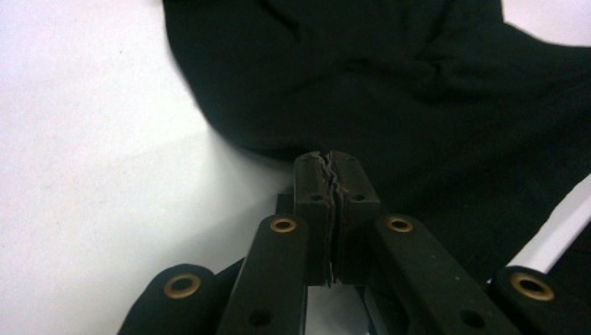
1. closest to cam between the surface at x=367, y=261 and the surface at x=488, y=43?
The surface at x=367, y=261 is closer to the camera.
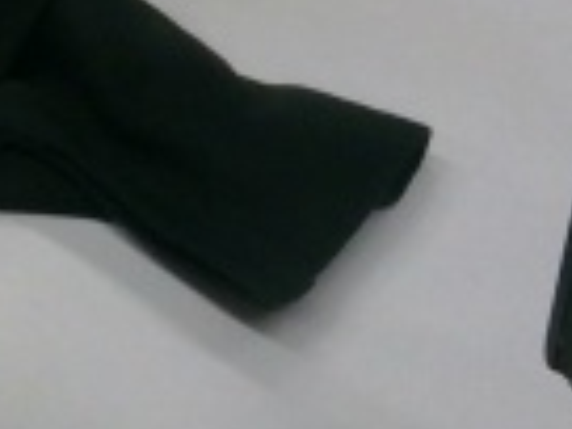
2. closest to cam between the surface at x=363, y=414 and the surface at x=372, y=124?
The surface at x=363, y=414 is closer to the camera.
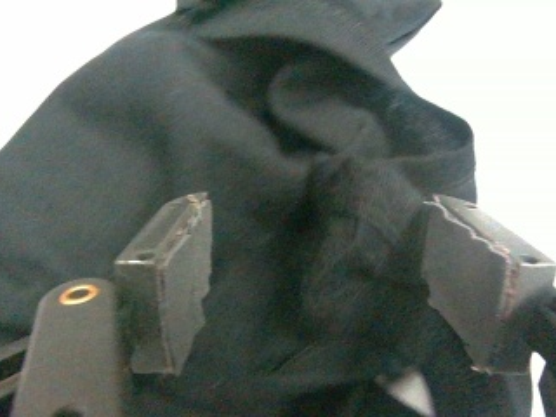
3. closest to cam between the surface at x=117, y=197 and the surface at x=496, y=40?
The surface at x=117, y=197 is closer to the camera.
